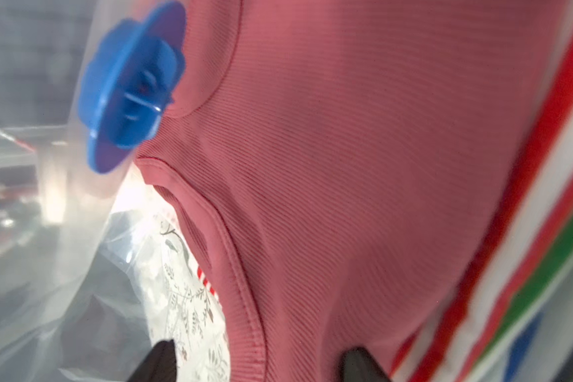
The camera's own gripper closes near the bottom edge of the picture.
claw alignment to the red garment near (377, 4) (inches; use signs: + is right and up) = [1.3, 3.3]
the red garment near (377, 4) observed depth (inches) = 3.8
